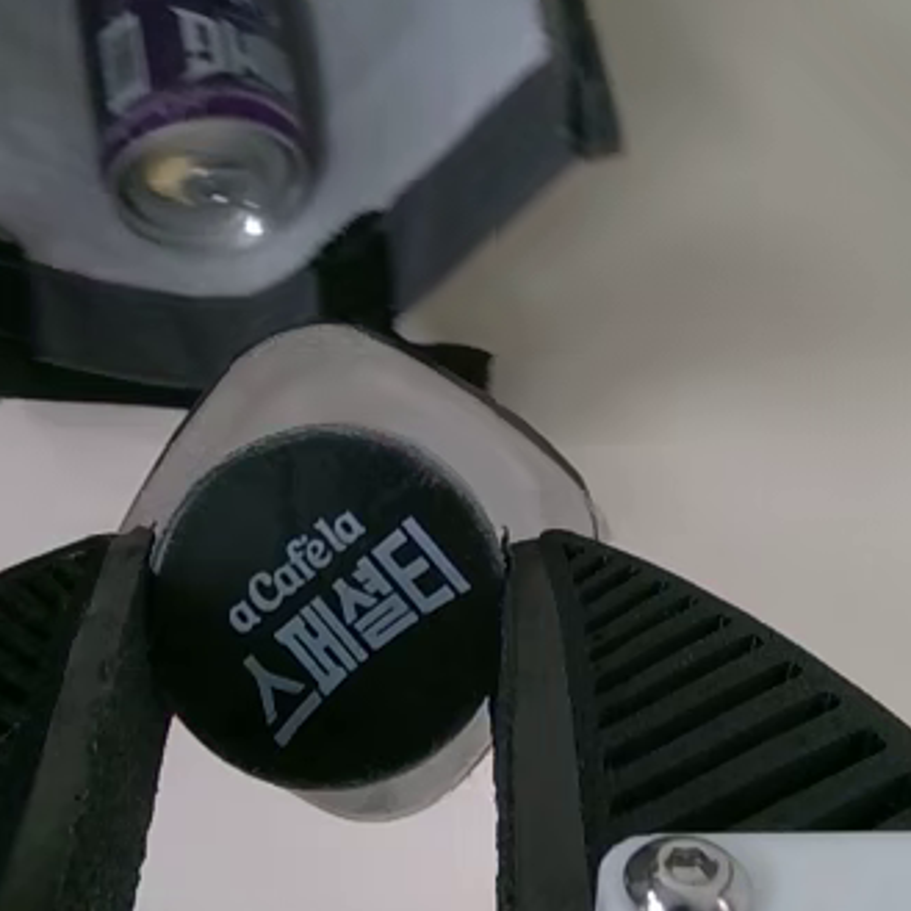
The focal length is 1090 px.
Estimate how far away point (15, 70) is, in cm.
31.1
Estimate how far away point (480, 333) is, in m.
0.350
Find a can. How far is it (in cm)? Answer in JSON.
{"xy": [200, 137], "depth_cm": 28.7}
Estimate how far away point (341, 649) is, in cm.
11.4
